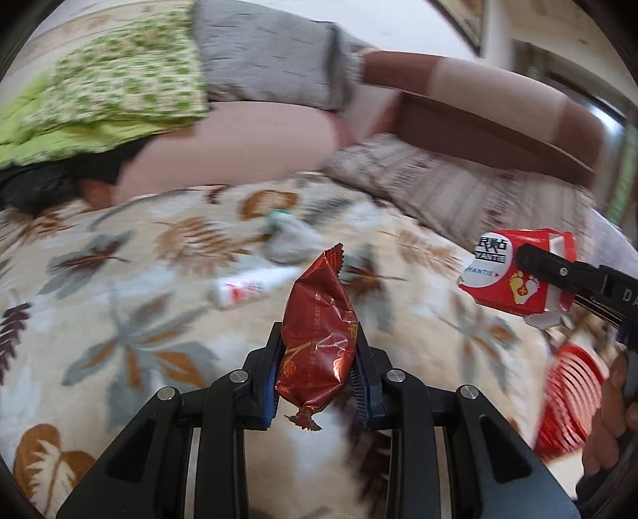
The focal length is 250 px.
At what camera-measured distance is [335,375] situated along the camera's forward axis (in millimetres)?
80

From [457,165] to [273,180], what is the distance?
540 mm

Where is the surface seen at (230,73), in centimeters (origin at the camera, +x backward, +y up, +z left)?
(-45.9, 49.6, 22.7)

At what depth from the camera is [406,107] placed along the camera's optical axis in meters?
0.722

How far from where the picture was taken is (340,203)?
502 mm

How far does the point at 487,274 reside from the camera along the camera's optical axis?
0.465ft

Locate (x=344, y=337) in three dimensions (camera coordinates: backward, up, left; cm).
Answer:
(-9.1, -2.8, -1.0)

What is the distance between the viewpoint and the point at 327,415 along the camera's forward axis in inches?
6.31

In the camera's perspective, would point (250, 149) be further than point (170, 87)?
Yes

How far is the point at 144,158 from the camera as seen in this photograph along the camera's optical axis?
386 millimetres

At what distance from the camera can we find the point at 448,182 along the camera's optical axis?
54.9 cm

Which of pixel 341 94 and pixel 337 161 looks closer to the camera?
pixel 337 161

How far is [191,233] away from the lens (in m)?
0.319

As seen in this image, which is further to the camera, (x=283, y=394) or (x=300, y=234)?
(x=300, y=234)

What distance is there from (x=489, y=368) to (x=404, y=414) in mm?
238

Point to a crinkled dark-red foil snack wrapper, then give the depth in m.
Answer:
[317,335], 0.089 m

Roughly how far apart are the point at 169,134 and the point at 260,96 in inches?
12.15

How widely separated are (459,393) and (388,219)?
43.0 cm
